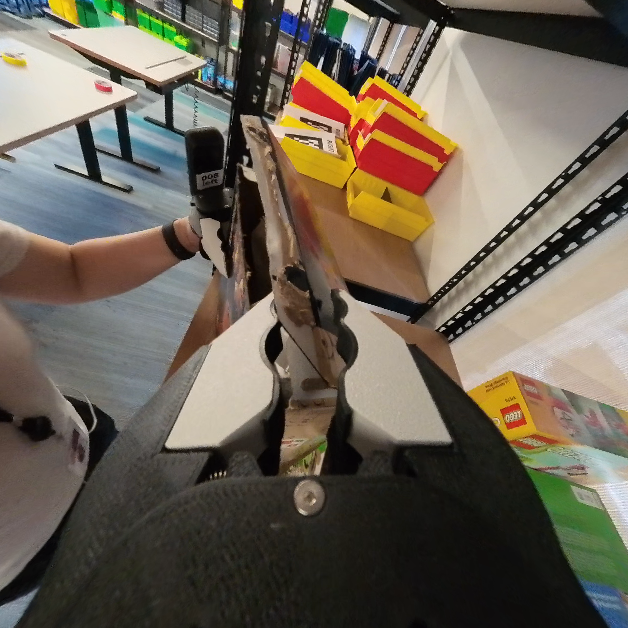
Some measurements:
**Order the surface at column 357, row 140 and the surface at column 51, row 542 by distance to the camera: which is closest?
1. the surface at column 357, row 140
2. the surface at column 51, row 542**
2.

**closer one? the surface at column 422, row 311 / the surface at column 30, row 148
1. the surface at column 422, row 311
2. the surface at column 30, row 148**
1.

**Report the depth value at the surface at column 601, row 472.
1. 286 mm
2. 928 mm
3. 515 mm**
1.

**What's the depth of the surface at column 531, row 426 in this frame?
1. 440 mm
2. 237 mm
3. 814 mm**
2.

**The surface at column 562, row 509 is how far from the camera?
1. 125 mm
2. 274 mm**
2.

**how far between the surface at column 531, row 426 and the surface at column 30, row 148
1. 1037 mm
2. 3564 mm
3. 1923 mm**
2.

